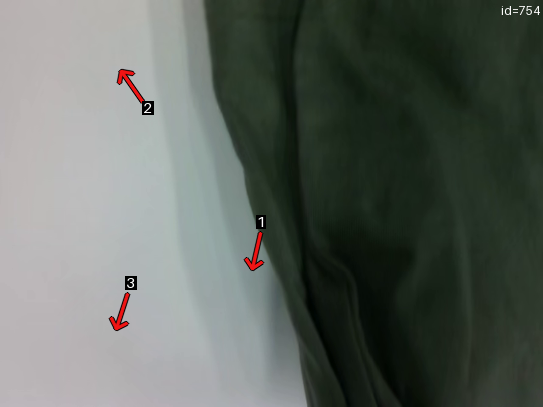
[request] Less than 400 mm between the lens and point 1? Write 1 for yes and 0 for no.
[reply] 1
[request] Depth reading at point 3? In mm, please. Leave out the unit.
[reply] 168
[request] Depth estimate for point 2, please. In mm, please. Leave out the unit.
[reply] 155
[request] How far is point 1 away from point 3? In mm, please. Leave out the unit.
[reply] 50
